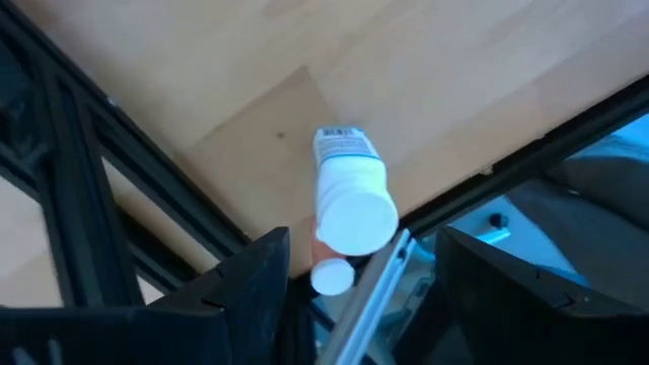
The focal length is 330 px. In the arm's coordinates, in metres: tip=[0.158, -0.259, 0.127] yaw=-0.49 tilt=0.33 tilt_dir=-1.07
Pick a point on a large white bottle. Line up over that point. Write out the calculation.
Large white bottle: at (350, 193)
Where the gripper would land: (288, 119)
Gap right in the image: about 0.015 m
Gap up in the image: about -0.011 m
Image right, in the arm's axes = (cos(yaw), sin(yaw)) = (cos(-0.49), sin(-0.49)) = (0.882, -0.471)
Image up, in the arm's axes = (-sin(yaw), cos(yaw)) = (0.471, 0.882)
Move = gap right * image right + gap up * image up = 0.015 * (0.882, -0.471) + (-0.011) * (0.471, 0.882) = (0.008, -0.017) m
Target = tip + move = (0.158, -0.259) + (0.008, -0.017) = (0.166, -0.276) m
Distance to move = sqrt(0.008^2 + (-0.017)^2) = 0.019 m
Lined up before the move (within 0.02 m)? 0.019 < 0.02, so yes
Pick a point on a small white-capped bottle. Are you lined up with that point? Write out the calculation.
Small white-capped bottle: at (332, 276)
Where the gripper would land: (288, 119)
Gap right in the image: about 0.012 m
Gap up in the image: about -0.083 m
Image right, in the arm's axes = (cos(yaw), sin(yaw)) = (cos(-0.49), sin(-0.49)) = (0.882, -0.471)
Image up, in the arm's axes = (-sin(yaw), cos(yaw)) = (0.471, 0.882)
Move = gap right * image right + gap up * image up = 0.012 * (0.882, -0.471) + (-0.083) * (0.471, 0.882) = (-0.029, -0.079) m
Target = tip + move = (0.158, -0.259) + (-0.029, -0.079) = (0.129, -0.338) m
Distance to move = sqrt((-0.029)^2 + (-0.079)^2) = 0.084 m
Lined up (within 0.02 m)? 0.084 >= 0.02, so no
